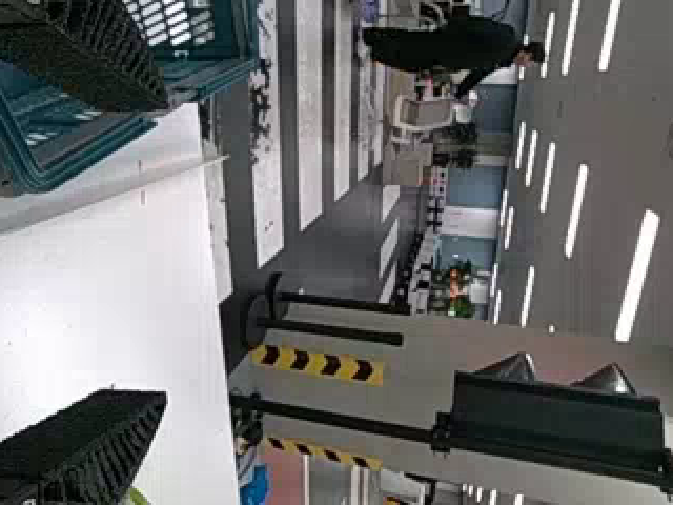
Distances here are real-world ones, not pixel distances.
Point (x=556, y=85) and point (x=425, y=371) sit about 7.5 m from each other.
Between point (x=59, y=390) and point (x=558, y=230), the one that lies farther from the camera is point (x=558, y=230).
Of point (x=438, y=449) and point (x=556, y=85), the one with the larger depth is point (x=556, y=85).
